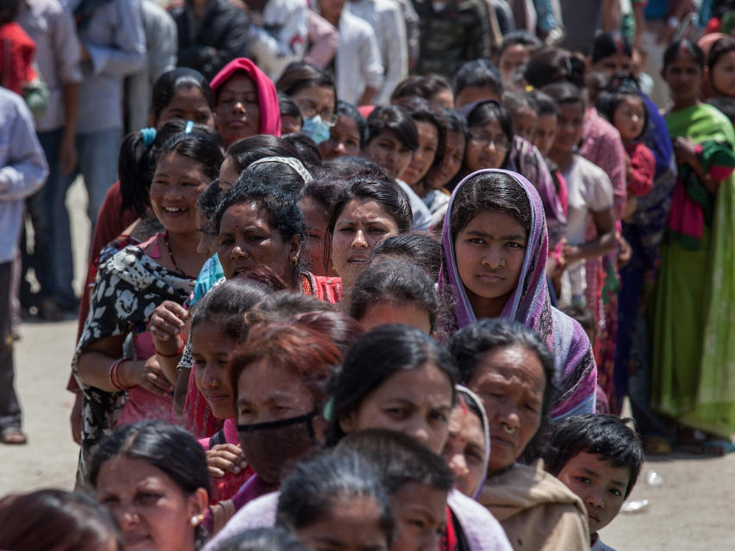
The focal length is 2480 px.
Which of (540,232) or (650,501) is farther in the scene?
(650,501)

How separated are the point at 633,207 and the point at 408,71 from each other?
23.1ft

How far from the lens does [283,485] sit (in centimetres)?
437

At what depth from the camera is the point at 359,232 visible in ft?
25.8

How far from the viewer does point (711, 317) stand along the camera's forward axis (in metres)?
14.5

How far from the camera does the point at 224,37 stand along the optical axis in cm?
1733

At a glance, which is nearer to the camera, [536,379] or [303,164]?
[536,379]

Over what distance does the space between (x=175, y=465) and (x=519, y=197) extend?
7.83 ft

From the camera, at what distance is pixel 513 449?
5.39 meters

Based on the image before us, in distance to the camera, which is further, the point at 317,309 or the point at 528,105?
the point at 528,105

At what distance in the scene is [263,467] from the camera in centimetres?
518

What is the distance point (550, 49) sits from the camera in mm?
15050

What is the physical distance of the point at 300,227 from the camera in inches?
293

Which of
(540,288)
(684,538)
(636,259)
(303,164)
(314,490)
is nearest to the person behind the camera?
(314,490)

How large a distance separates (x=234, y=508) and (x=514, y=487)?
0.60m

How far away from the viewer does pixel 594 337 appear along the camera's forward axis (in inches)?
459

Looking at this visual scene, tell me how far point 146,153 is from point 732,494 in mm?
4946

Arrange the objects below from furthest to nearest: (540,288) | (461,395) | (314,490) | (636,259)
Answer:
(636,259), (540,288), (461,395), (314,490)

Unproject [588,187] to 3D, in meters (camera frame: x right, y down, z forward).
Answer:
(1.14, -0.46, 12.80)

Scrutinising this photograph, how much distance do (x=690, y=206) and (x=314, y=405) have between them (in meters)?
9.51

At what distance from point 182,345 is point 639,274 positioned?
25.7 ft

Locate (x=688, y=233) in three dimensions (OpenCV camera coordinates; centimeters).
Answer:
(187, -24, 1437)

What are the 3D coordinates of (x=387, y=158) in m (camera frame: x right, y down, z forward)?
(0.09, -0.52, 11.02)
